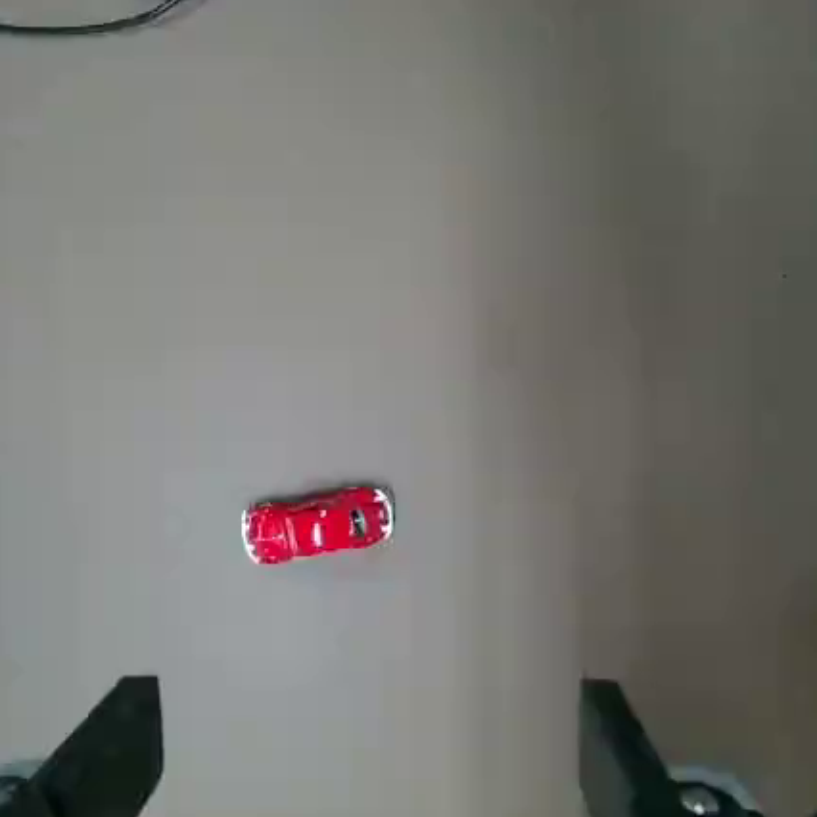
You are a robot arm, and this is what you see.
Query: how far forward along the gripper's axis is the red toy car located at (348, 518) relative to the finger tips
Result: The red toy car located at (348, 518) is 0.404 m ahead.
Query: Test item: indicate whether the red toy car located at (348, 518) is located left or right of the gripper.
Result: Left.
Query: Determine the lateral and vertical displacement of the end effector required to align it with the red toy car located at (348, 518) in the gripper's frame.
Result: Aligning the claw with the red toy car located at (348, 518) in the tool frame takes 0.048 m left and 0.052 m down.
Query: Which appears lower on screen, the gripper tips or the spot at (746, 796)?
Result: In the image, the spot at (746, 796) appears lower than the gripper tips.
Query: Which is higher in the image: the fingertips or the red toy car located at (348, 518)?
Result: The red toy car located at (348, 518) is higher in the image.
